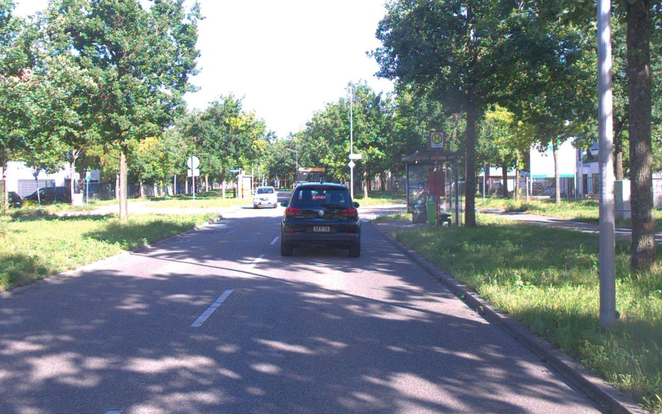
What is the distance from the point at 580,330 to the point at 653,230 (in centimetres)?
428

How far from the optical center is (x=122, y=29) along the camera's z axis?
26.6 meters

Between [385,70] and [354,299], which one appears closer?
[354,299]

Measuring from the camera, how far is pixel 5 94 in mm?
16559

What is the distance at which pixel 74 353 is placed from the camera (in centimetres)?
690

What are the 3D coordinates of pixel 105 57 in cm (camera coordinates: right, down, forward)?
(-899, -566, 2836)

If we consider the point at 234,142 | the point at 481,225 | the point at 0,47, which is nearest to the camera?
the point at 0,47

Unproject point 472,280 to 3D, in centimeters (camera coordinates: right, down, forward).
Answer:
(213, 105, 1081)

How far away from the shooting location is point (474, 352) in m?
6.85

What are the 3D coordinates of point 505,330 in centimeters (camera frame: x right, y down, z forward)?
(193, 131, 795)

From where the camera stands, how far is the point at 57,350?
7036mm

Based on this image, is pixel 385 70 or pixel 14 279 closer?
pixel 14 279

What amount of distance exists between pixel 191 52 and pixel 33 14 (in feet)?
37.4

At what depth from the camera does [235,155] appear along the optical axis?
2617 inches

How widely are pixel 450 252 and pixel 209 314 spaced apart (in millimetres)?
6661

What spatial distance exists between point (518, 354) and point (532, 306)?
146 cm

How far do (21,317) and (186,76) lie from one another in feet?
73.8

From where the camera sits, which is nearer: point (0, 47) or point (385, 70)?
point (0, 47)

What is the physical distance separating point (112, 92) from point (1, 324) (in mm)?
19071

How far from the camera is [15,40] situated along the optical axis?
18.3 meters

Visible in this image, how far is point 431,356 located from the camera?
264 inches

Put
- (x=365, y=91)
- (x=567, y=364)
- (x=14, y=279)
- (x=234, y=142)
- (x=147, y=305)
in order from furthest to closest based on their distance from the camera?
(x=234, y=142), (x=365, y=91), (x=14, y=279), (x=147, y=305), (x=567, y=364)

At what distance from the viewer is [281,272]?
13169mm
